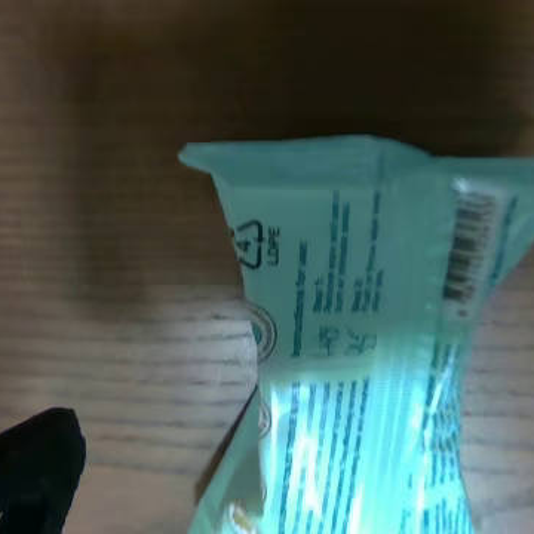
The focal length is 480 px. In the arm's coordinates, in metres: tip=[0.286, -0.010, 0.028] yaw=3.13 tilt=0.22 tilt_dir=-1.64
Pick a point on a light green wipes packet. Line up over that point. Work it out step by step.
Light green wipes packet: at (383, 230)
Spot straight below the gripper: (304, 349)
Error right in the picture ≈ 0.016 m
Error up in the picture ≈ 0.040 m
Picture right, in the arm's axes = (cos(yaw), sin(yaw)) = (cos(3.13), sin(3.13)) = (-1.000, 0.012)
Picture up, in the arm's axes = (-sin(yaw), cos(yaw)) = (-0.012, -1.000)
Move = error right * picture right + error up * picture up = 0.016 * (-1.000, 0.012) + 0.040 * (-0.012, -1.000) = (-0.016, -0.040) m
Goal = tip + move = (0.286, -0.010) + (-0.016, -0.040) = (0.270, -0.050) m
Length of the move = sqrt((-0.016)^2 + (-0.040)^2) = 0.043 m
Lined up to begin with (within 0.02 m)? 0.043 >= 0.02, so no
